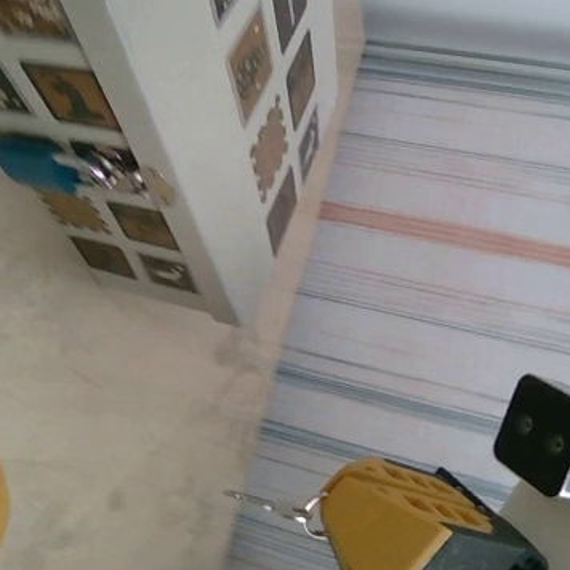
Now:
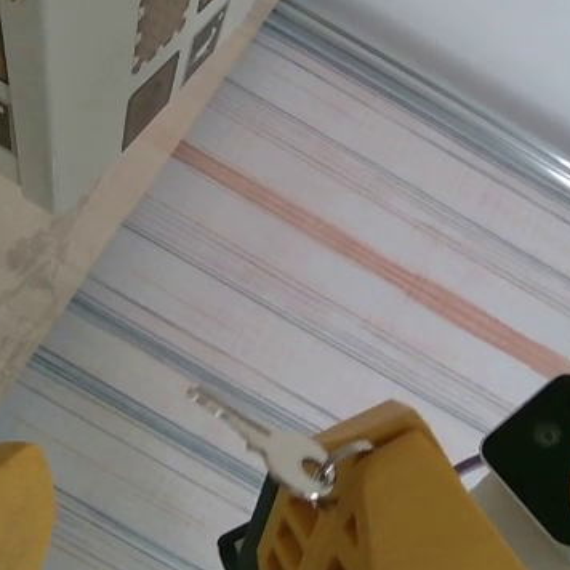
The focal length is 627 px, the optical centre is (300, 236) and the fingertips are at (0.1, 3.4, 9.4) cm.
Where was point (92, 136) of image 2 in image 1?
[249, 261]
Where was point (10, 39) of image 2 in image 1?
[173, 226]
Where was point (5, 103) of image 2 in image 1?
[182, 263]
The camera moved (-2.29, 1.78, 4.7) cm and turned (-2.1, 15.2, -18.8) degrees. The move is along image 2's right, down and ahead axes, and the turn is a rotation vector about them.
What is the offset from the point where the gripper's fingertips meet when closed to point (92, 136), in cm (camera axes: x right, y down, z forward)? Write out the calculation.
Match in image 1: (249, 261)
Lens distortion: small
Corrected for the turn = (249, 261) rotated by (2.1, -15.2, 18.8) degrees = (75, 192)
Parallax in y = 192 − 136 = 56 px
Pixels from centre = 192 − 236 = -44 px
Depth = (focal length × move down − pixels from centre × move ahead) / parallax = (627 × 1.78 − (-44) × 4.7) / 56 = (1116.06 − (-206.8)) / 56 = 1322.86 / 56 = 23.6 cm
Right of the camera = (x − centre x) × depth / focal length = (92 − 300) × 23.6 / 627 = -7.8 cm
Down from the camera = (y − centre y) × depth / focal length = (136 − 236) × 23.6 / 627 = -3.8 cm
Offset = (right, down, depth) − fingertips = (-7.8, -3.8, 23.6) − (0.1, 3.4, 9.4) = (-7.9, -7.2, 14.2) cm
Between the fingers? no
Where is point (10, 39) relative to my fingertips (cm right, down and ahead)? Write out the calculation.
Match in image 1: (173, 226)
Lens distortion: small
Corrected for the turn = (173, 226) rotated by (2.1, -15.2, 18.8) degrees = (3, 128)
Parallax in y = 128 − 39 = 89 px
Pixels from centre = 128 − 236 = -108 px
Depth = (focal length × move down − pixels from centre × move ahead) / parallax = (627 × 1.78 − (-108) × 4.7) / 89 = (1116.06 − (-507.6)) / 89 = 1623.66 / 89 = 18.2 cm
Right of the camera = (x − centre x) × depth / focal length = (10 − 300) × 18.2 / 627 = -8.4 cm
Down from the camera = (y − centre y) × depth / focal length = (39 − 236) × 18.2 / 627 = -5.7 cm
Offset = (right, down, depth) − fingertips = (-8.4, -5.7, 18.2) − (0.1, 3.4, 9.4) = (-8.5, -9.1, 8.8) cm
Between the fingers? no
